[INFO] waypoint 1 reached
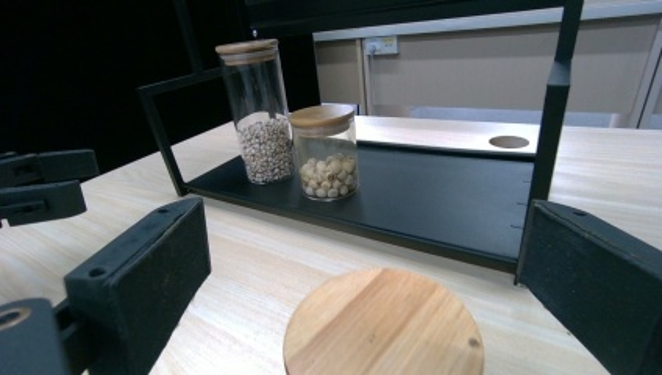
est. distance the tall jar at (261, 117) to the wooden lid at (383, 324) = 305 mm
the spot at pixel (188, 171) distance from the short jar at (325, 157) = 288 mm
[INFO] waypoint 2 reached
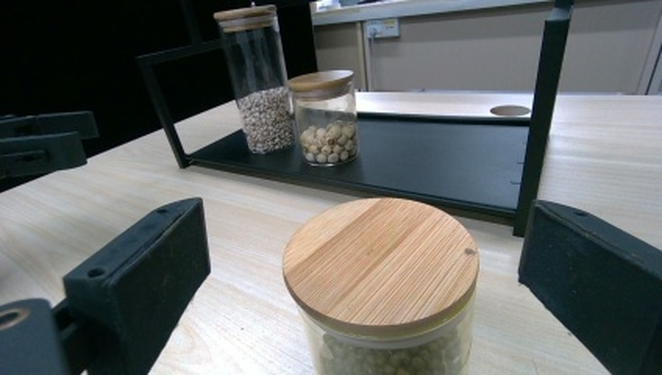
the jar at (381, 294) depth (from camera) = 120 mm
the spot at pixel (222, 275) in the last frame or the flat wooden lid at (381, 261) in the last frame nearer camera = The flat wooden lid at (381, 261) in the last frame
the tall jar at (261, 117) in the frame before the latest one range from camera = 401 mm
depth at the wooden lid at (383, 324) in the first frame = 154 mm
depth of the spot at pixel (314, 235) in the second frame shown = 155 mm
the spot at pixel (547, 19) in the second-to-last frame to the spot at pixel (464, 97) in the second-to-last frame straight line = 494 mm
